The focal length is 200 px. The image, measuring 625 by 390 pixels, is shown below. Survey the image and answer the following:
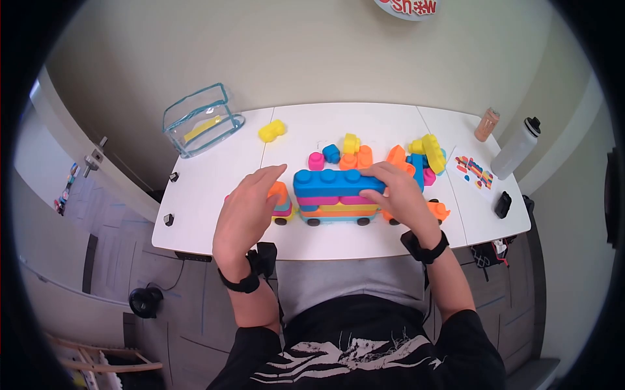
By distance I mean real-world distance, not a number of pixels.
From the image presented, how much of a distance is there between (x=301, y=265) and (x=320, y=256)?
3.32 inches

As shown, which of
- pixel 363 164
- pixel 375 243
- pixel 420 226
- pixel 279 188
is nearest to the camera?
pixel 420 226

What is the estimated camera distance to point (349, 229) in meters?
0.493

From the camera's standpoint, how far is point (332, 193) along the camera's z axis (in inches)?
14.83

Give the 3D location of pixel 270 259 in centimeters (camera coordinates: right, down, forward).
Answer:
(-7.6, 10.0, 31.2)

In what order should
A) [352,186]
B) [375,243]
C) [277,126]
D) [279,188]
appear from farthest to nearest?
[277,126] → [375,243] → [279,188] → [352,186]

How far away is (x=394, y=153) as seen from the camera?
0.536 m

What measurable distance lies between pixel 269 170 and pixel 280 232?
0.237 m

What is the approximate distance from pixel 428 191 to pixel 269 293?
0.494 m

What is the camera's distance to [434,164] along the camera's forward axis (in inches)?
18.75

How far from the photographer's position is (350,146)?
538mm

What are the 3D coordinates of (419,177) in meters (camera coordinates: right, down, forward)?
(0.281, -0.058, 0.497)

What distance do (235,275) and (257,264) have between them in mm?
54

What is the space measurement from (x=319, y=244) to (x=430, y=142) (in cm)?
45.3

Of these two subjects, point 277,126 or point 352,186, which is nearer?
point 352,186

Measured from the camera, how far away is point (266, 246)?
30.9cm

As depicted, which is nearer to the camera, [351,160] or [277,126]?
[351,160]

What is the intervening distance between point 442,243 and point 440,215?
17.8 cm

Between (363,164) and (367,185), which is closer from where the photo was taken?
(367,185)

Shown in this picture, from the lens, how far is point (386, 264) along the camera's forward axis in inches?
20.93

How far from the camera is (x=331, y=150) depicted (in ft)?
1.864

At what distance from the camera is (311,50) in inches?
24.58

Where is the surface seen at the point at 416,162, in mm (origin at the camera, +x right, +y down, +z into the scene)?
(289, -102, 520)
